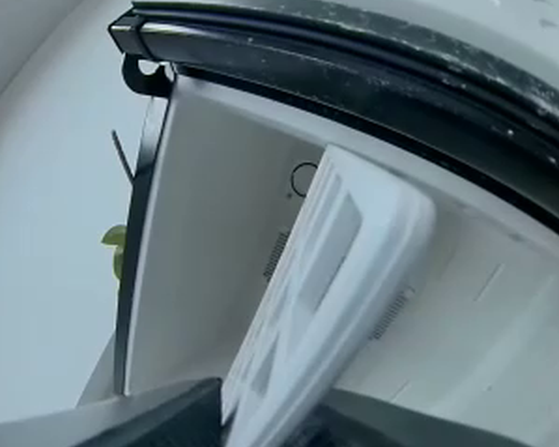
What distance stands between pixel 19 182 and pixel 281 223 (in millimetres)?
1220

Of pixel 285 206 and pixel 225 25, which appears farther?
pixel 285 206

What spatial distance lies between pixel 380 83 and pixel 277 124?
7.6 cm

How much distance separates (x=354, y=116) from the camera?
13.7 centimetres

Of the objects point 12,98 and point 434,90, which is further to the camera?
point 12,98

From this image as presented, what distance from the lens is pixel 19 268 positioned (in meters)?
0.770

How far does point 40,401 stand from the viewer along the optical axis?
61.1 centimetres

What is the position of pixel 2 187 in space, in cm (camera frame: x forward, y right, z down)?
(90.9, -122.0, -17.7)

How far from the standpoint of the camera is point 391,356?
1.198 ft

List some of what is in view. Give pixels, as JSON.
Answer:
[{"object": "shelf", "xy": [322, 288]}]

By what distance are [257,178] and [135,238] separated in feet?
0.491

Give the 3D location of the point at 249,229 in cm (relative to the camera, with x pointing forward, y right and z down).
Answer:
(35.7, -3.8, 0.7)

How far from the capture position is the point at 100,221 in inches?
30.92

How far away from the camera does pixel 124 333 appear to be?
260 millimetres

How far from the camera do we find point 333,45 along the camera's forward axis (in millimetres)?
100

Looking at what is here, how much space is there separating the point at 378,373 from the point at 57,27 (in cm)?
229.7

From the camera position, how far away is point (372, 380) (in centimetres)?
38.2

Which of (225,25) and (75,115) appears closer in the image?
(225,25)
